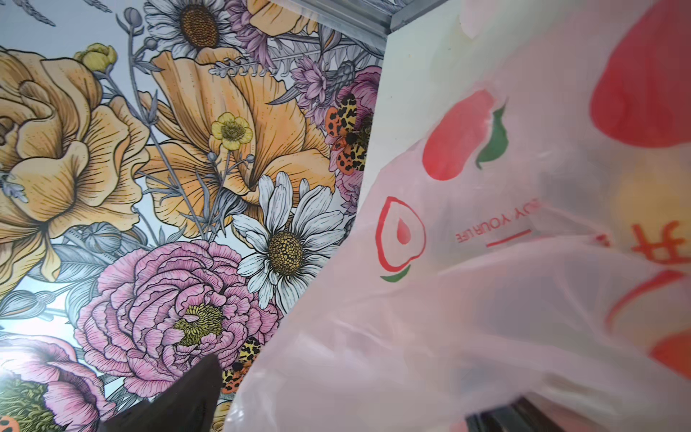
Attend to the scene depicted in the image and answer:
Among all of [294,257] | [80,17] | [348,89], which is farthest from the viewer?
[294,257]

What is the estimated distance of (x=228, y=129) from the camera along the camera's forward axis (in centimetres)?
43.0

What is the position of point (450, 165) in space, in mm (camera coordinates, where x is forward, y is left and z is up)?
(166, -77, 41)

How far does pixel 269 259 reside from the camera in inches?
21.11

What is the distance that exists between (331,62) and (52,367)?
72.5cm

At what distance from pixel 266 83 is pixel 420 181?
0.375m

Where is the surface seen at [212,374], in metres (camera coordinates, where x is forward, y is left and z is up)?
(0.087, 0.045, -0.049)

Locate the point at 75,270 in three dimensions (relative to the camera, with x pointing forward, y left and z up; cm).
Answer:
(40.0, 43.5, -6.3)

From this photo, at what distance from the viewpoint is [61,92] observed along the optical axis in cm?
33.5

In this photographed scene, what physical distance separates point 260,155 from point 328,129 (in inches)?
5.81

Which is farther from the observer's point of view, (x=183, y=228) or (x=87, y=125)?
(x=183, y=228)

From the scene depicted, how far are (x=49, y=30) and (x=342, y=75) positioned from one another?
420mm

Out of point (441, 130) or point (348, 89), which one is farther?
point (348, 89)

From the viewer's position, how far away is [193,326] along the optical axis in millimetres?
510

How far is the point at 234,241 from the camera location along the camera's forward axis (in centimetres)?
49.3

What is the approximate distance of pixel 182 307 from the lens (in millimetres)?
488

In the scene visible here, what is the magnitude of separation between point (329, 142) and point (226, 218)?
0.836ft

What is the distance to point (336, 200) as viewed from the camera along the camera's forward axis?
56.4 centimetres

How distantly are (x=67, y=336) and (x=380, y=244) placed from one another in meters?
0.569

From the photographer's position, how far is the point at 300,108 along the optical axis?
0.470 m

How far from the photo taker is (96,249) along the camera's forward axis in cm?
40.3

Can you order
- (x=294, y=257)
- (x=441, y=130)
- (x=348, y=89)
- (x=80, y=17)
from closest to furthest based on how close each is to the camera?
(x=441, y=130) → (x=80, y=17) → (x=348, y=89) → (x=294, y=257)

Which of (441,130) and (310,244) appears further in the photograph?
(310,244)
